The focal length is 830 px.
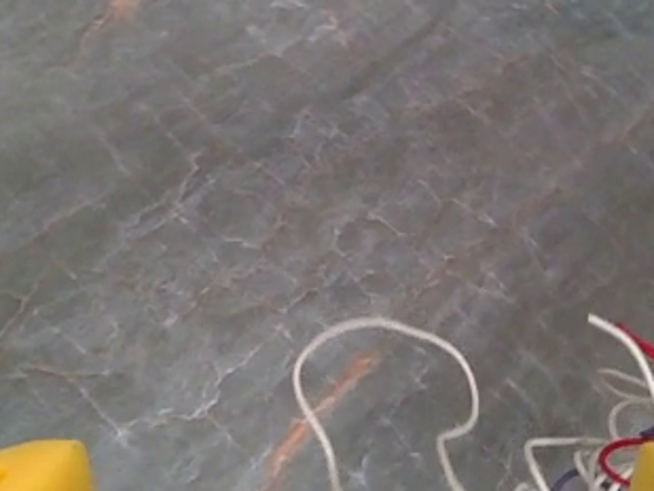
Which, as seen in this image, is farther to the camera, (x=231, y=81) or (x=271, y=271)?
(x=231, y=81)

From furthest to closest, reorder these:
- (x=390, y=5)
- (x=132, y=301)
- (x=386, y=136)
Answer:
(x=390, y=5) > (x=386, y=136) > (x=132, y=301)

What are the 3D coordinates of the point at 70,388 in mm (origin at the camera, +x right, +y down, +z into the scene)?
(-81, 45, 272)

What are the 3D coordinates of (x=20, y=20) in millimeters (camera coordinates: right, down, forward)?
(-115, -85, 309)

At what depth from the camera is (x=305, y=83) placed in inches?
13.02

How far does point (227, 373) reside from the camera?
28.5cm

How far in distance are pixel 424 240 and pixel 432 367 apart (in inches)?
1.92

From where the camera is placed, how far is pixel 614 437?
313 millimetres

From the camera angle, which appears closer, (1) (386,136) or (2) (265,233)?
(2) (265,233)

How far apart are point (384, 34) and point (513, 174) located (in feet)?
0.263

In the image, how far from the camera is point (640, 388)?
323 millimetres

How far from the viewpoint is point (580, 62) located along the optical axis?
0.371 meters

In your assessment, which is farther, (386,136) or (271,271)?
(386,136)

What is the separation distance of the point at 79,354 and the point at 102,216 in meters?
0.048

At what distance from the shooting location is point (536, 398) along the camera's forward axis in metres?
0.310

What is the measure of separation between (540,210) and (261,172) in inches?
4.56

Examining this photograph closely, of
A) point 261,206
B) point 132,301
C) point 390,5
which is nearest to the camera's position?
point 132,301

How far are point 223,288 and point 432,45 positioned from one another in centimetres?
14.2

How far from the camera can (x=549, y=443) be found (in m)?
0.305

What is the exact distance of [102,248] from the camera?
28.9cm

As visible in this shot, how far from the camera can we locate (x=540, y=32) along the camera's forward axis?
371mm

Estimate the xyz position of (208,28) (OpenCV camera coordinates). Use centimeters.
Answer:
(-4.7, -8.7, 32.8)

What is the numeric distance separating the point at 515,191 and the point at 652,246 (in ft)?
0.211
